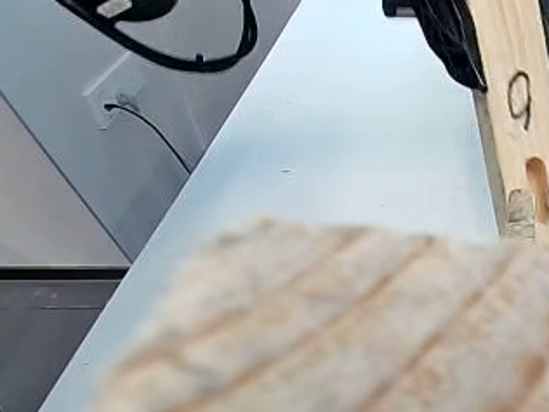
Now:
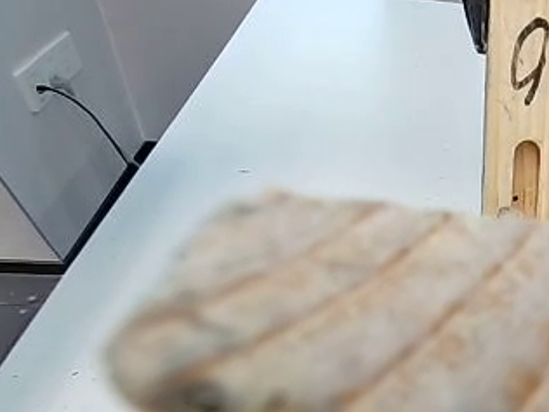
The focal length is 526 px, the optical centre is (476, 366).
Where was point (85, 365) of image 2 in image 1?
hidden
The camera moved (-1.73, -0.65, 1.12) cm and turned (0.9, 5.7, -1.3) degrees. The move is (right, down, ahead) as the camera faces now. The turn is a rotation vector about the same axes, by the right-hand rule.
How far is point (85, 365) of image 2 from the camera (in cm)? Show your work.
Match in image 1: hidden, so can't triangulate
Estimated depth ≈ 29.9 cm
